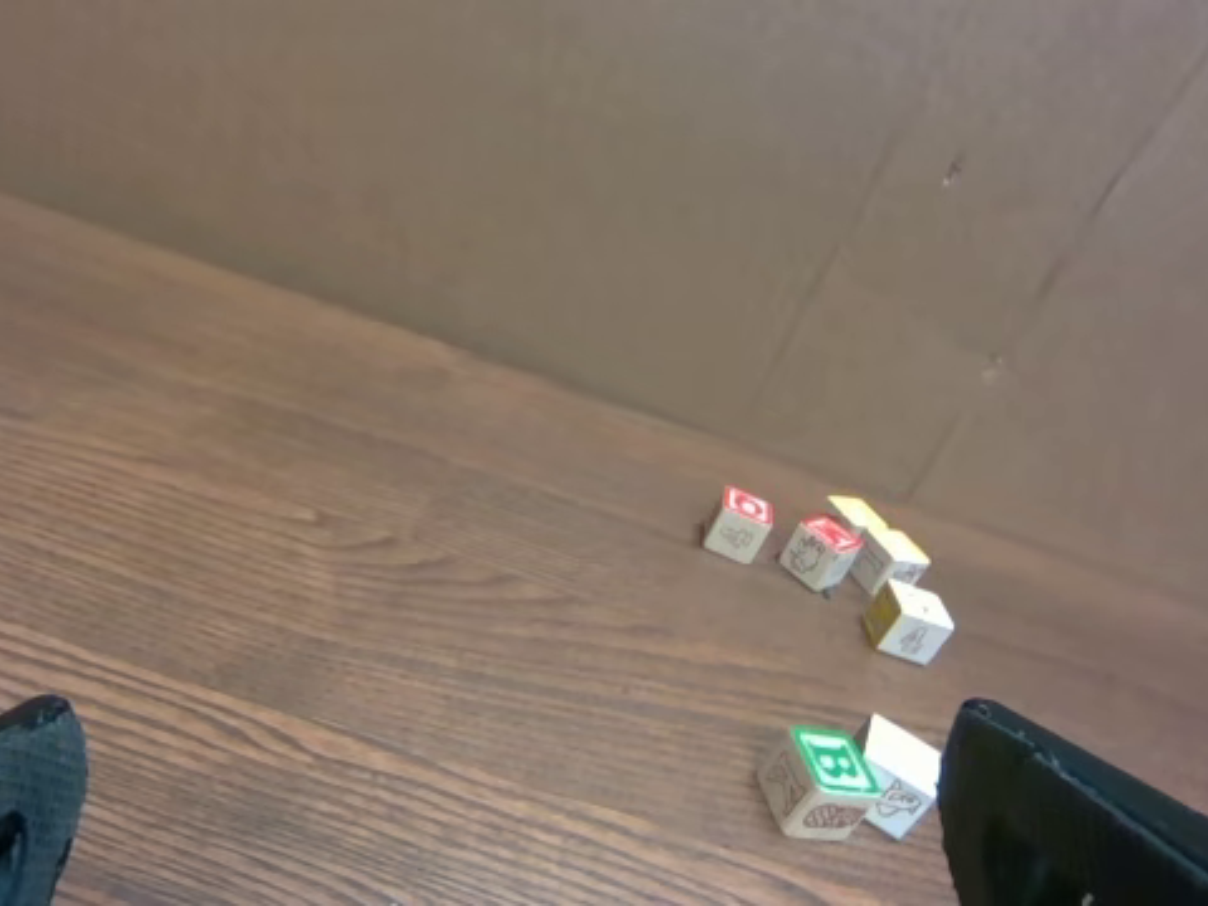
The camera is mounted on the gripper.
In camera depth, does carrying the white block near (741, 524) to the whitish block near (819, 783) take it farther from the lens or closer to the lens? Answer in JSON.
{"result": "closer"}
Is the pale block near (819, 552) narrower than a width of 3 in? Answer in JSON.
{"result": true}
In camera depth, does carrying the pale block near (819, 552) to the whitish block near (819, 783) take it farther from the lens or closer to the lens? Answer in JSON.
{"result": "closer"}
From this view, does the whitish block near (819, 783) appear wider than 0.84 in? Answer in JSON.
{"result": true}
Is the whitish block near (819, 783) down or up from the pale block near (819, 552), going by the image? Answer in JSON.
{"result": "down"}
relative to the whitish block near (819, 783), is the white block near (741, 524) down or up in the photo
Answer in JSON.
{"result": "up"}
